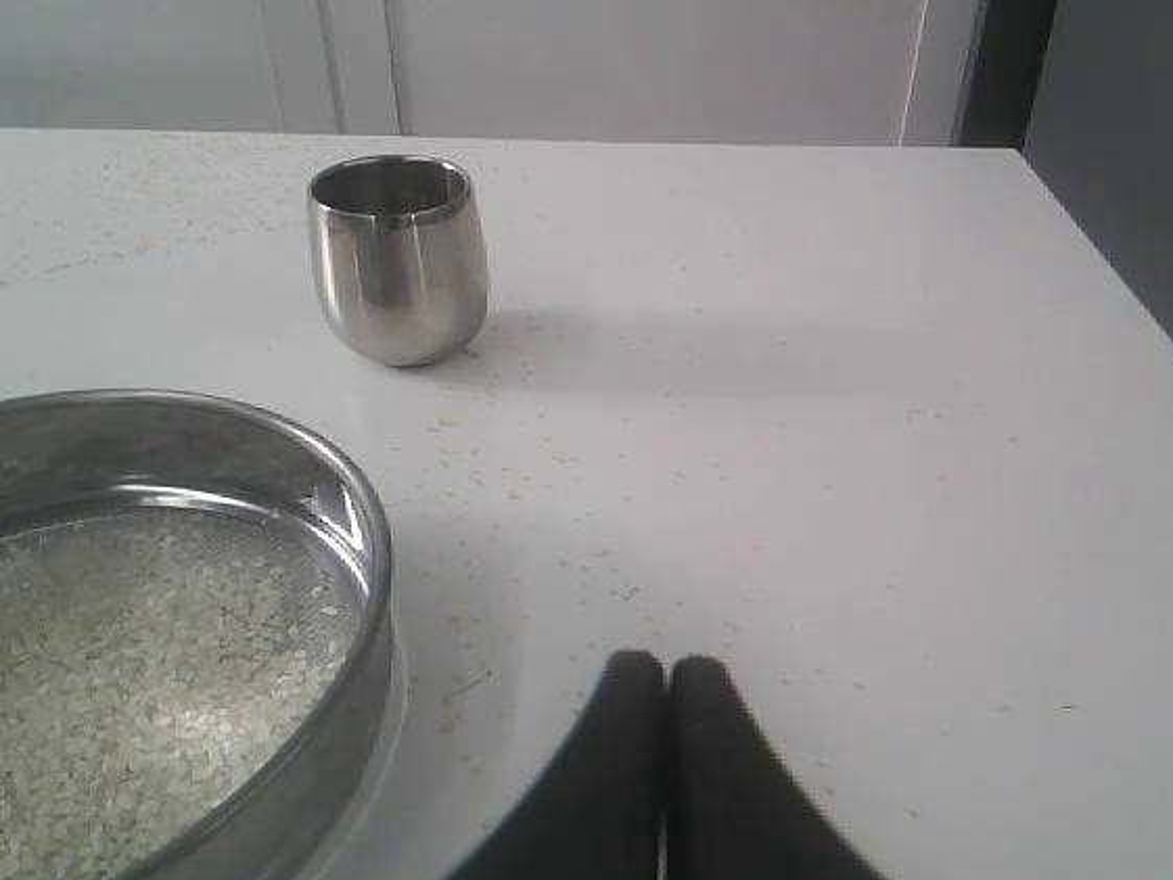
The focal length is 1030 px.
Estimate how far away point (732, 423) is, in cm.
44.3
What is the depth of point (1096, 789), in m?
0.300
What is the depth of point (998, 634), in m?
0.348
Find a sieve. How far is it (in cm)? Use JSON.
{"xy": [197, 548], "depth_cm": 37.3}
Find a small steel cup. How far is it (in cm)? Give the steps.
Location: (398, 235)
Opposite edges: (388, 155), (411, 365)
Size in the image = √((411 − 388)² + (365 − 155)²) = 211 px
Physical size ≈ 9.6 cm
Depth = focal length × physical size / size in the image = 1030 × 9.6 / 211 = 46.9 cm
